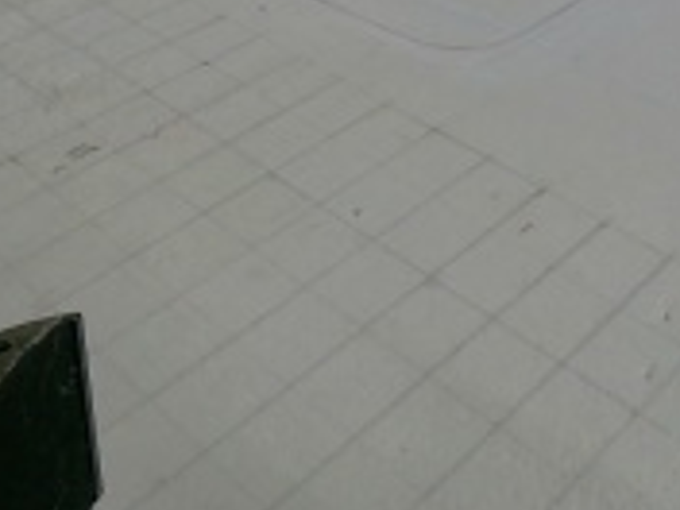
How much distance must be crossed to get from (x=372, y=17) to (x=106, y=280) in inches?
5.77

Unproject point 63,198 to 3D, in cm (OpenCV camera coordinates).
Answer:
(-7.5, -1.5, 23.0)

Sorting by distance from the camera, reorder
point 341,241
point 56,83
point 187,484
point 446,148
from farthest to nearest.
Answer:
point 56,83, point 446,148, point 341,241, point 187,484

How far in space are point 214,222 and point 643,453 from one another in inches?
4.71

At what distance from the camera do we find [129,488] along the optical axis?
0.538 feet

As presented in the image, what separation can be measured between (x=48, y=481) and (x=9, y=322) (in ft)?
0.390

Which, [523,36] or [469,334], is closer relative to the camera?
[469,334]

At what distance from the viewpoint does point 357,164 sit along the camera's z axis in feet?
0.788

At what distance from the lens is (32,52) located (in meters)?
0.285

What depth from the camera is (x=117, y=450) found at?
17.0 cm

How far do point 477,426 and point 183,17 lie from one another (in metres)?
0.193

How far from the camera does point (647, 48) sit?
284mm

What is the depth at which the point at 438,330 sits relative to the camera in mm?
194

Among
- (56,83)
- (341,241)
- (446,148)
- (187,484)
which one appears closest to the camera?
(187,484)

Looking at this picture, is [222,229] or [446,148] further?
[446,148]

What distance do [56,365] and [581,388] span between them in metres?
0.123

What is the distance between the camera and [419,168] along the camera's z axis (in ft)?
0.782

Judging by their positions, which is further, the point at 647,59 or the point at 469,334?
the point at 647,59

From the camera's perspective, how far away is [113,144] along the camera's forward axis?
9.72 inches

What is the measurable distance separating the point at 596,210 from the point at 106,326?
0.130 meters

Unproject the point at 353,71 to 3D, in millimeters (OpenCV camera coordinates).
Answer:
(4, -58, 275)

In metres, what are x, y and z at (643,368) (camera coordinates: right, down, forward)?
(0.068, 0.026, 0.186)

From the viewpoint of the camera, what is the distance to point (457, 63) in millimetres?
278
